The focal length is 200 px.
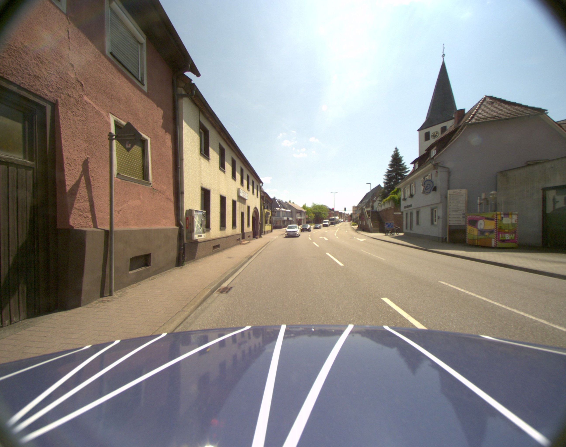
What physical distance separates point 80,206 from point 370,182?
3470cm

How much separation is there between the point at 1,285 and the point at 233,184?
10.1 metres

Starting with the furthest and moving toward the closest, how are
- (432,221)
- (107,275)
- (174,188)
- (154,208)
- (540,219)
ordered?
(432,221) → (540,219) → (174,188) → (154,208) → (107,275)

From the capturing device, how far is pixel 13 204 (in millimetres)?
2749

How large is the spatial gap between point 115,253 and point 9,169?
186 centimetres

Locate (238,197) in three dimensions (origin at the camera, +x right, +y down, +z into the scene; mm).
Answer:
(-3088, -1877, 13446)

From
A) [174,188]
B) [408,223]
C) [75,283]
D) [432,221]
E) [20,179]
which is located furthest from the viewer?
[408,223]

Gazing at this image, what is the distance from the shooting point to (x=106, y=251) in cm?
368

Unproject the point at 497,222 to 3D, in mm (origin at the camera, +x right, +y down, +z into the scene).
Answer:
(10786, -187, 10022)

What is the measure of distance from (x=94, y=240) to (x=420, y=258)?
11117mm

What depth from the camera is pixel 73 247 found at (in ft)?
10.6

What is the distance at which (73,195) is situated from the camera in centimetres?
331

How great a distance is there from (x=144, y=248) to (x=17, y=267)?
2032mm

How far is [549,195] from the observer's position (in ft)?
33.3

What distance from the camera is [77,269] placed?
128 inches

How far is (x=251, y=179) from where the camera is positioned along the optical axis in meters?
17.6

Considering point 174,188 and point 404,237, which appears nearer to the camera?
point 174,188

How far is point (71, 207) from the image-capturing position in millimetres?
3269

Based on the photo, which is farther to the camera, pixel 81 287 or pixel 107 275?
pixel 107 275

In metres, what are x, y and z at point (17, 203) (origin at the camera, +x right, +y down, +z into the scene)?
(-3.73, -0.31, 2.78)

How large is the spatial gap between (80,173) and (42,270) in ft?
5.43

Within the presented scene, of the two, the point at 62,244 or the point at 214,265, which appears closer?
the point at 62,244

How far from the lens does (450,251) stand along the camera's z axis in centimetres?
1046
